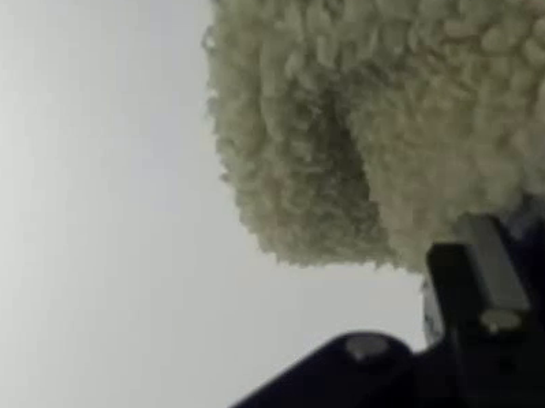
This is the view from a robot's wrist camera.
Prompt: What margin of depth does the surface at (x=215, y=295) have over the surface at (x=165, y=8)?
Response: about 71 millimeters

